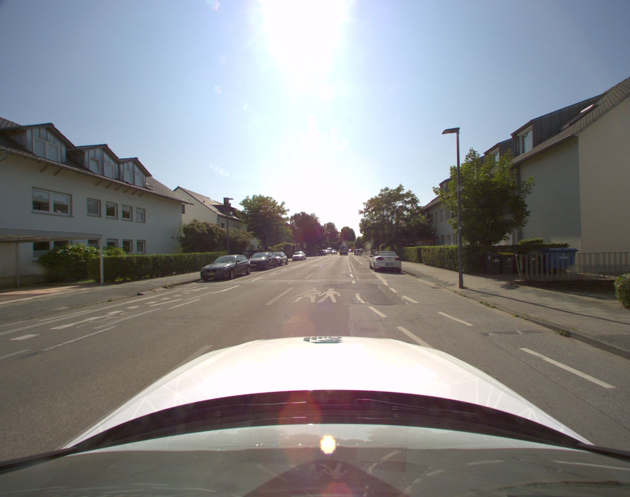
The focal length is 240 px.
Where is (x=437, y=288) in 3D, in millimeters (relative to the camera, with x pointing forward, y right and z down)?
(8787, 4385, 1530)

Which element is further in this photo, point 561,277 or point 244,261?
point 244,261

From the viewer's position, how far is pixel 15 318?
6.20m

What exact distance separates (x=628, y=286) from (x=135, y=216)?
1059 inches

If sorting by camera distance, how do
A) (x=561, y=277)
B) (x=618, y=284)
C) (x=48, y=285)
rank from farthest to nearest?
(x=48, y=285), (x=561, y=277), (x=618, y=284)

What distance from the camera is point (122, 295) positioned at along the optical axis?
9229 millimetres

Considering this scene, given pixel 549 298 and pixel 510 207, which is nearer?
pixel 549 298

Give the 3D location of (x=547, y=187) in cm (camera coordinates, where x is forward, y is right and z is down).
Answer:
(1319, 1280, -327)

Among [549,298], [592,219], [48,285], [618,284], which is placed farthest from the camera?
[48,285]

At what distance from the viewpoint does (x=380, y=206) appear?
3275 centimetres

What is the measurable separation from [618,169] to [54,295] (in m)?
25.1

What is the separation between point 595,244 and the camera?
445 inches

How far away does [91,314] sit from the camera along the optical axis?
20.5ft

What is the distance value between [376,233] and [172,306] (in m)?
30.6

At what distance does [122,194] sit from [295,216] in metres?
51.0

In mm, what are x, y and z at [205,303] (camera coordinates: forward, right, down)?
(6889, -3313, 1632)

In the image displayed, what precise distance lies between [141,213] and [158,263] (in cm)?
950

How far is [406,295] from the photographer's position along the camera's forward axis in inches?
284

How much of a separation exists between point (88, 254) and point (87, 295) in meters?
6.48

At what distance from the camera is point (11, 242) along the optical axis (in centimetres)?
1249

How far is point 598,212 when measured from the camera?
445 inches

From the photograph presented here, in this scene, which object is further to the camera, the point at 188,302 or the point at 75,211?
the point at 75,211

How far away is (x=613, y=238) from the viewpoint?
11.2 meters
